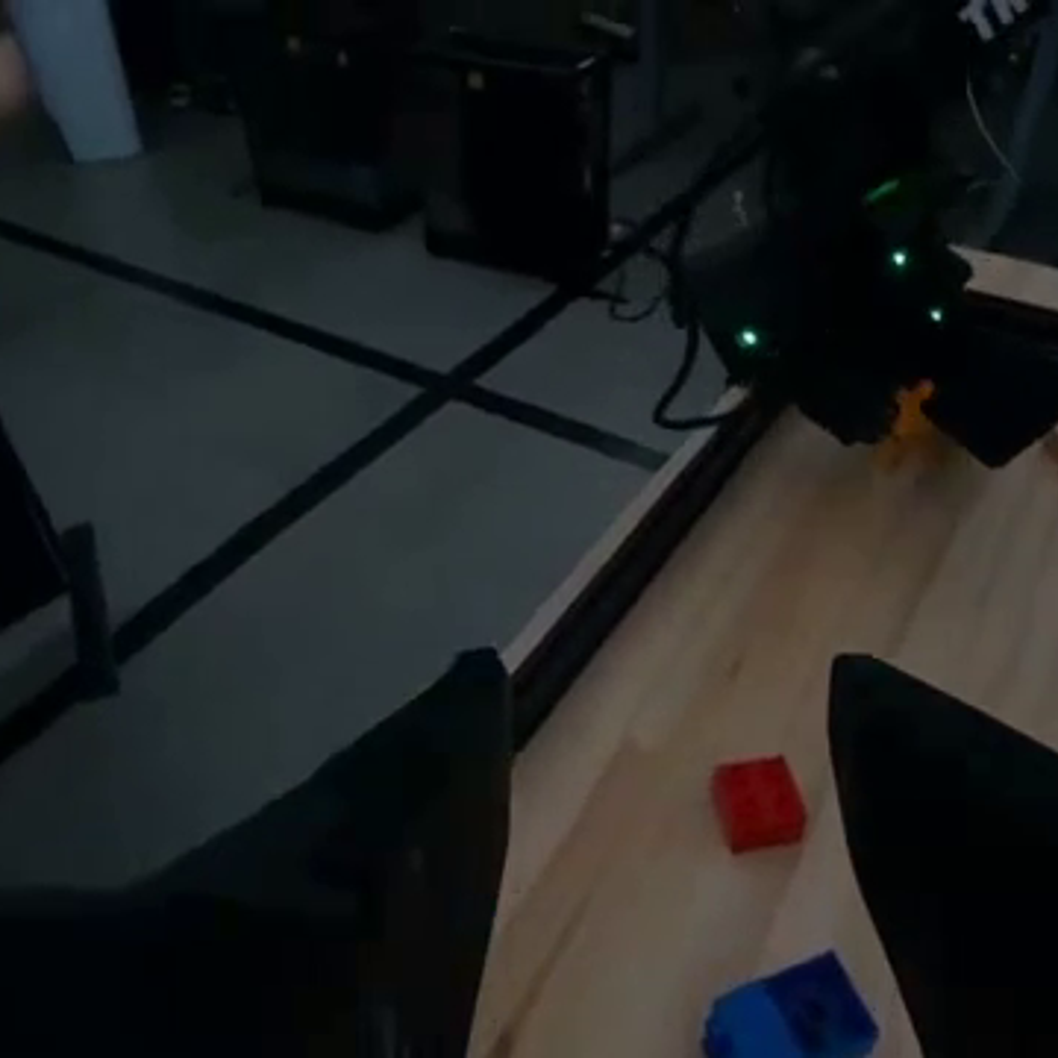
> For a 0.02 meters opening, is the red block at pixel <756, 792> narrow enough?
no
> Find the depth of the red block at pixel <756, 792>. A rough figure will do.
16 inches
